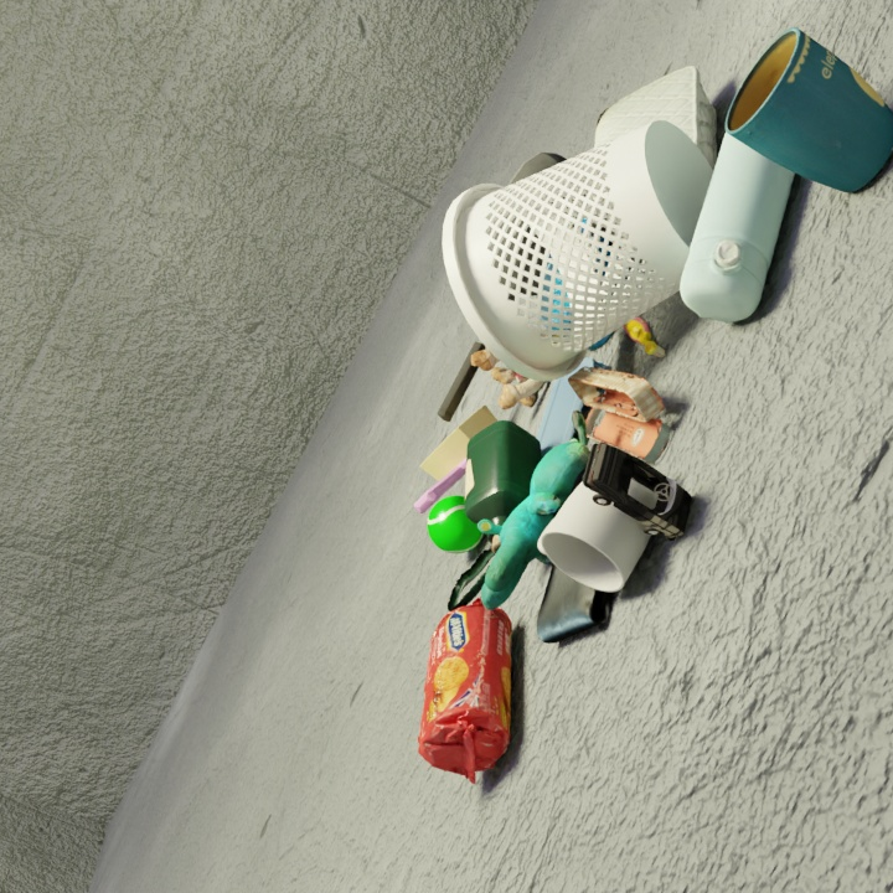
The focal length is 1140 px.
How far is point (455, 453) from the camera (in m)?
1.27
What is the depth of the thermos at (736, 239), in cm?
92.3
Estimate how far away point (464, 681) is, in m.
0.95
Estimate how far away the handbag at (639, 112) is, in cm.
117.3
